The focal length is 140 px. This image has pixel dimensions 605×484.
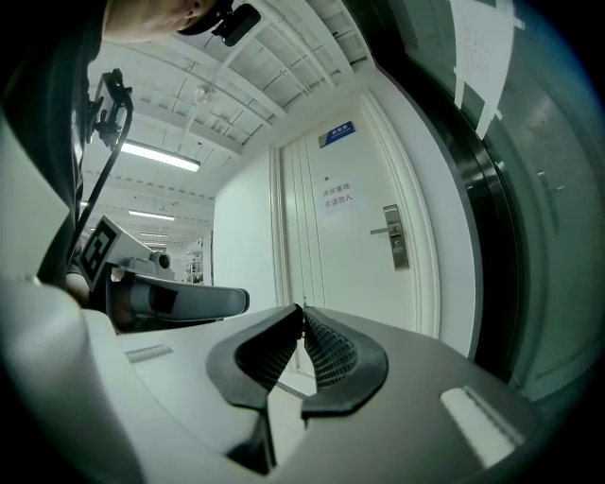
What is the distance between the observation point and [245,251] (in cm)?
138.6

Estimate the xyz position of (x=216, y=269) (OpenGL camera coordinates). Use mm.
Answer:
(-1256, -483, -1869)

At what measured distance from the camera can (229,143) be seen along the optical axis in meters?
1.719

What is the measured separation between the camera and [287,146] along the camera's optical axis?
4.069 ft

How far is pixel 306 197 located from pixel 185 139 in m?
2.156

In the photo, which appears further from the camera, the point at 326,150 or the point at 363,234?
the point at 326,150

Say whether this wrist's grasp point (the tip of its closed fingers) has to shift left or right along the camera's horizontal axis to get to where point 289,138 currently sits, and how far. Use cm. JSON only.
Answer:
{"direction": "left", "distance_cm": 11.1}

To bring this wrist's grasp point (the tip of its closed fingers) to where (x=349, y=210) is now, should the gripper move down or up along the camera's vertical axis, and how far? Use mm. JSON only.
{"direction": "up", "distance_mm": 210}

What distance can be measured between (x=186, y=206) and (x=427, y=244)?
4278mm

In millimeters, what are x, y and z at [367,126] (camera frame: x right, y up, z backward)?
(437, 744, -768)

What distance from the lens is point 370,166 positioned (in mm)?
749

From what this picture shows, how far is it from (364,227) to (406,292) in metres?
0.399

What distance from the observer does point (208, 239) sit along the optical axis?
340.1cm

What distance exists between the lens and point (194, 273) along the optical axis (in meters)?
3.570

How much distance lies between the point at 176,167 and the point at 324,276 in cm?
315.5

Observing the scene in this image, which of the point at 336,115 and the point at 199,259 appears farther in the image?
the point at 199,259

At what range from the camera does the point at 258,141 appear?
1.578 metres

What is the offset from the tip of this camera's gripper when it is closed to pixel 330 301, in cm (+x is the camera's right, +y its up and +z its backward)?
(17.9, -34.0, -71.2)

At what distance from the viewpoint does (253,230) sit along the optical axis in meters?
1.334

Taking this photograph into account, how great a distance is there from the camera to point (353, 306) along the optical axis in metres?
0.727

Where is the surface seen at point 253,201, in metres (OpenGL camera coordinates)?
(-0.496, 0.359, -1.400)

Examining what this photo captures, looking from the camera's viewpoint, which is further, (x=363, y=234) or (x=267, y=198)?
(x=267, y=198)

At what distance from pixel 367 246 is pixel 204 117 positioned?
230.0 centimetres

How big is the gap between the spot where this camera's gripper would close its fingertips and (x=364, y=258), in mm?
711

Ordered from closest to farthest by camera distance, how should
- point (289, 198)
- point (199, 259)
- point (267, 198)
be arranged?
1. point (289, 198)
2. point (267, 198)
3. point (199, 259)

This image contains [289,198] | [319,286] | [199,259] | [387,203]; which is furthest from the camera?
[199,259]

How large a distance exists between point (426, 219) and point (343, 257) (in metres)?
0.470
